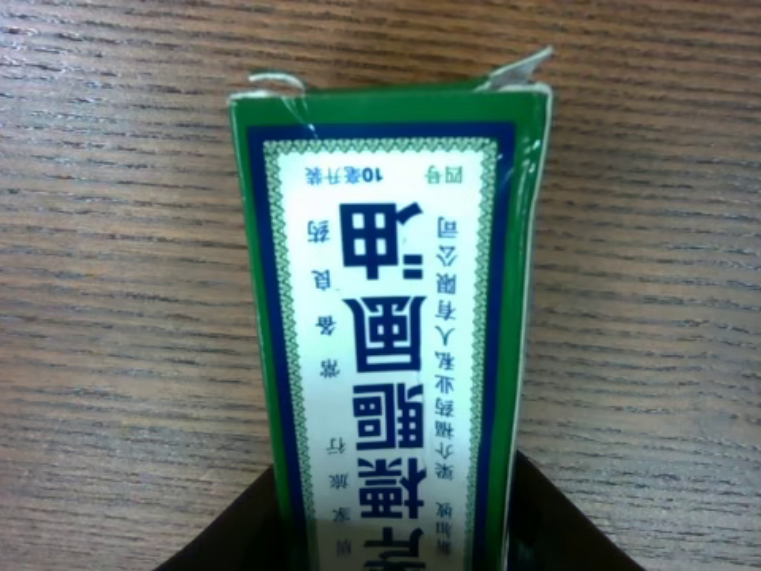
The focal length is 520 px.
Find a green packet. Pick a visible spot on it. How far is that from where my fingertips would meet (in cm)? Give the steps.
Where the fingertips would meet: at (402, 473), depth: about 9.5 cm
Green packet: at (389, 172), depth: about 5.6 cm
Forward = object depth - fingertip depth = 5.6 - 9.5 = -3.9 cm
Right of the fingertips: about -0.1 cm
Down from the fingertips: about -4.7 cm
Distance = sqrt(forward^2 + right^2 + down^2) = sqrt((-3.9)^2 + (-0.1)^2 + (-4.7)^2) = 6.1 cm
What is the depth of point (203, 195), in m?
0.08
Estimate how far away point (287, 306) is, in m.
0.06
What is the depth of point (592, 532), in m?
0.06
